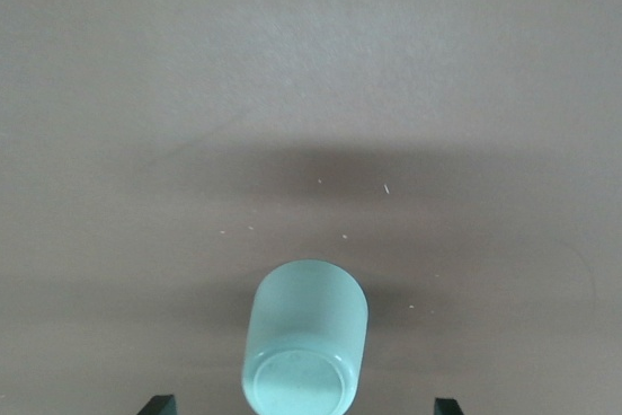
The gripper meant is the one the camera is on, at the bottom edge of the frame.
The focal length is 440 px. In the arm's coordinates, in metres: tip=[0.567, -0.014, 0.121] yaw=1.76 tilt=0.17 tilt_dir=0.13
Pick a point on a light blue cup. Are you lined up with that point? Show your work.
Light blue cup: at (309, 315)
Going straight down, the gripper lands at: (315, 354)
Gap right in the image ≈ -0.005 m
Gap up in the image ≈ 0.008 m
Image right, in the arm's axes = (cos(yaw), sin(yaw)) = (cos(1.76), sin(1.76)) = (-0.188, 0.982)
Image up, in the arm's axes = (-sin(yaw), cos(yaw)) = (-0.982, -0.188)
Move = gap right × image right + gap up × image up = -0.005 × (-0.188, 0.982) + 0.008 × (-0.982, -0.188) = (-0.007, -0.006) m
New position = tip + move = (0.567, -0.014) + (-0.007, -0.006) = (0.560, -0.020) m
Length of the move = √((-0.007)² + (-0.006)²) = 0.009 m
Lined up (within 0.02 m)? 0.009 < 0.02, so yes
